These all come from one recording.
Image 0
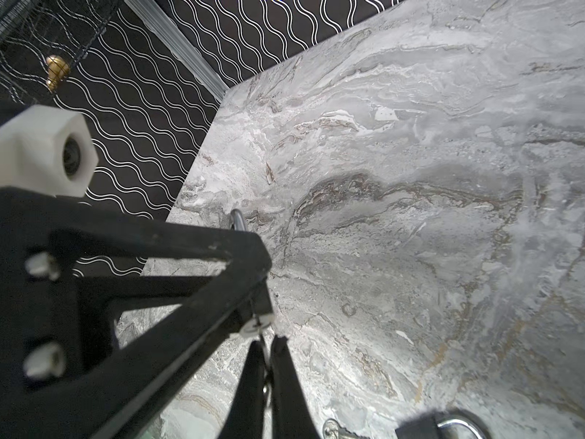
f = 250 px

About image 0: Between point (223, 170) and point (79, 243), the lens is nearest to point (79, 243).
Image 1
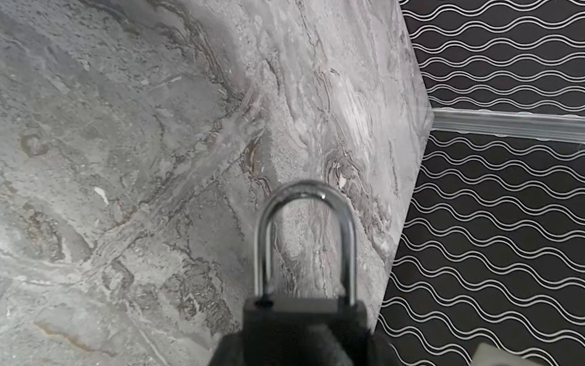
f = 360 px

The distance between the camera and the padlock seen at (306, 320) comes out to 86 mm.
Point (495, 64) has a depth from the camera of 667 mm.
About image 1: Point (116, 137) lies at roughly 251 mm from the camera.
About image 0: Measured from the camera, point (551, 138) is 225 mm away.
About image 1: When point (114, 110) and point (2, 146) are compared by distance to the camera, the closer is point (2, 146).
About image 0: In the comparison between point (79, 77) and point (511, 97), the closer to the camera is point (511, 97).
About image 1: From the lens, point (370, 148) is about 575 mm away.
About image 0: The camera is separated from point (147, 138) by 573 mm.
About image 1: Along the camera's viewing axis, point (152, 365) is 312 mm out.
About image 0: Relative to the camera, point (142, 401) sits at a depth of 55 mm.
